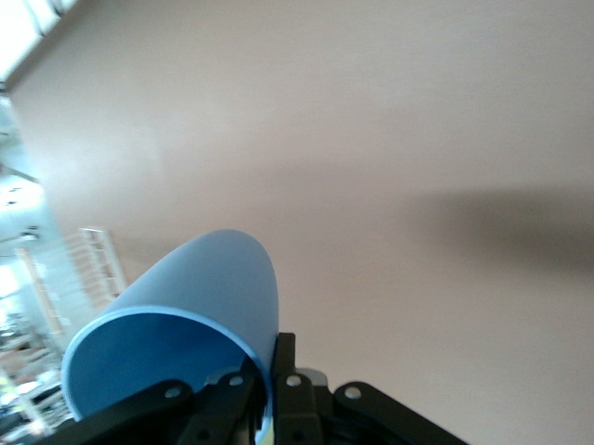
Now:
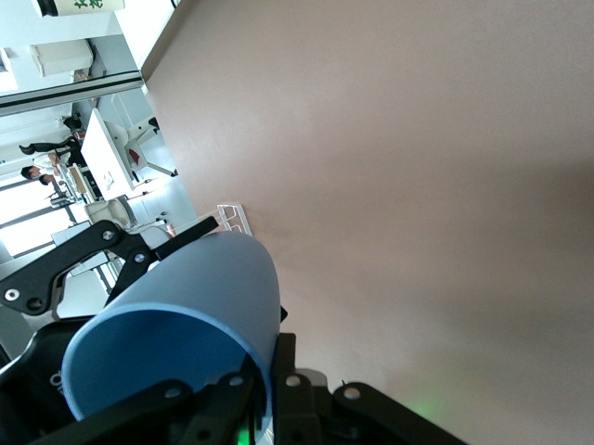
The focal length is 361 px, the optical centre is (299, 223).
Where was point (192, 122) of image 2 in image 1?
[58, 145]
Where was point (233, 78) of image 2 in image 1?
[97, 113]
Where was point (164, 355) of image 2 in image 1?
moved
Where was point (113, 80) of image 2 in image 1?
out of view
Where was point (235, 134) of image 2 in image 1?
[99, 163]
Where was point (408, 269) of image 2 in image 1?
hidden
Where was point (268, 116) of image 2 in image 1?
[128, 153]
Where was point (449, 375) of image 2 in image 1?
hidden
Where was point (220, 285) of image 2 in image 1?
moved
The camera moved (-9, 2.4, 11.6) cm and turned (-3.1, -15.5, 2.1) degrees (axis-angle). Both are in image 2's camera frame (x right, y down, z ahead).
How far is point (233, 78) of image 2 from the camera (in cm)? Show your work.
Match in image 1: (97, 113)
Lens distortion: small
Corrected for the turn = (97, 113) rotated by (3.1, 15.5, -2.1) degrees = (205, 109)
Parallax in y = 109 - 78 = 31 px
Pixels from centre = 109 - 223 = -114 px
Depth = (focal length · move down - pixels from centre · move ahead) / parallax = (361 · 2.4 - (-114) · 11.6) / 31 = (866.4 - (-1322.4)) / 31 = 2188.8 / 31 = 70.6 cm
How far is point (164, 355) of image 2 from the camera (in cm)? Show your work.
Match in image 1: it moved, so can't triangulate
Estimated depth ≈ 17.8 cm
